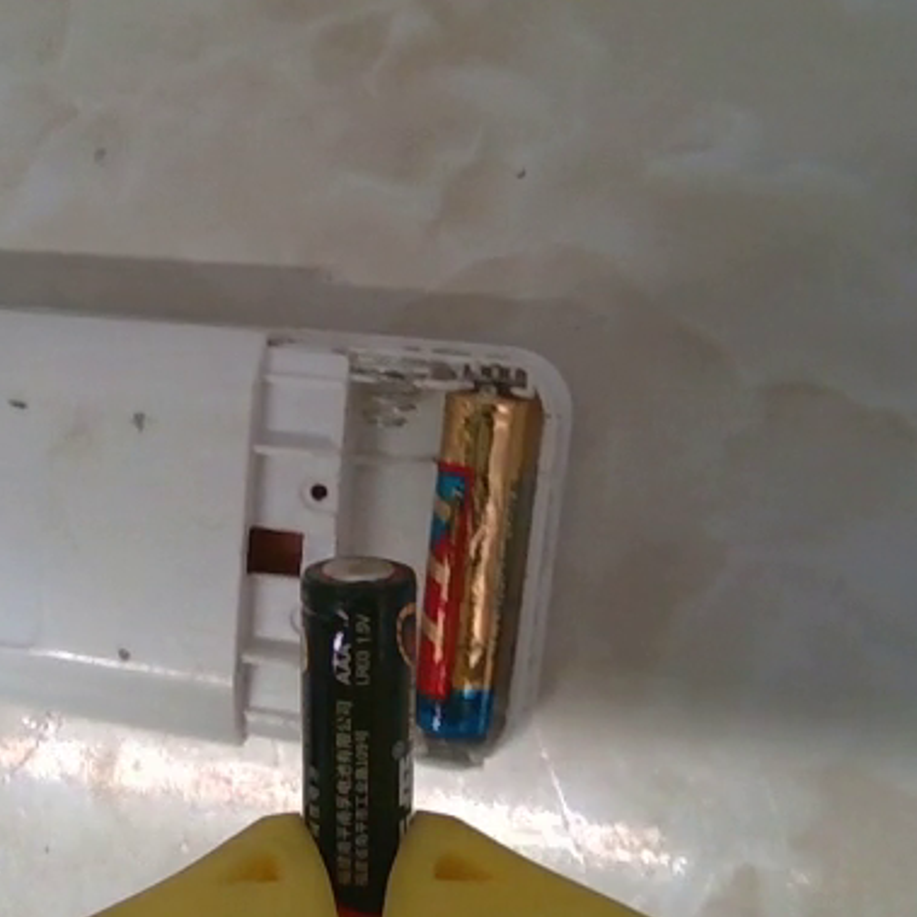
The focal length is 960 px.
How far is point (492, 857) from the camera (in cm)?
8.2
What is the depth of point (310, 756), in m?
0.09
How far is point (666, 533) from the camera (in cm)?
12.1
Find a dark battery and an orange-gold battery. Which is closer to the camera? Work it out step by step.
Dark battery: at (356, 601), depth ≈ 8.1 cm
Orange-gold battery: at (492, 431), depth ≈ 11.1 cm
Compare the depths: 8.1 < 11.1
Closer: dark battery
